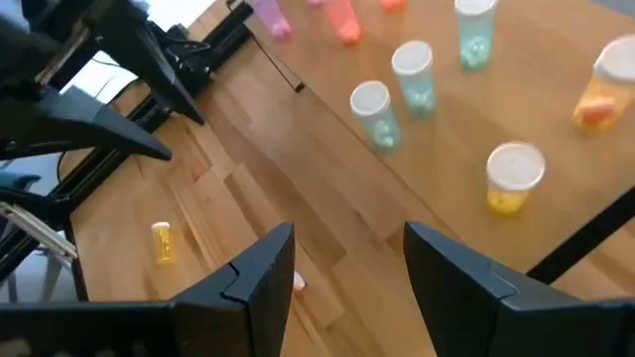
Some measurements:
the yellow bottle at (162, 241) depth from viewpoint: 518 millimeters
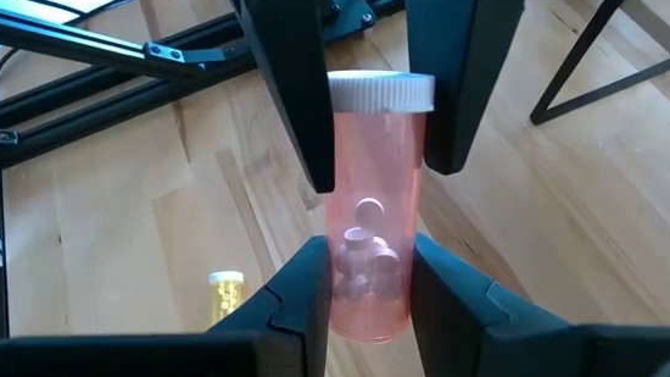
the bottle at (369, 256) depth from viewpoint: 92 millimeters
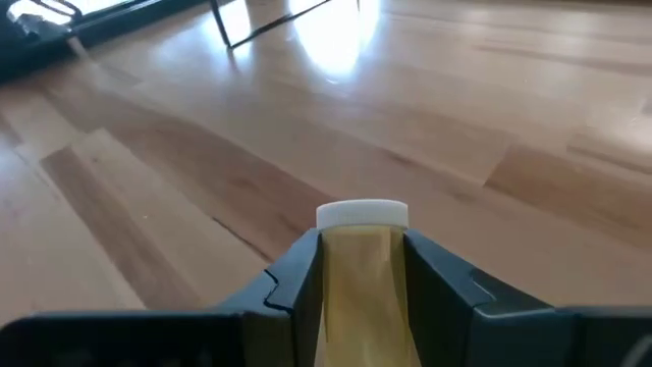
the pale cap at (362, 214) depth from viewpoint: 92 millimeters
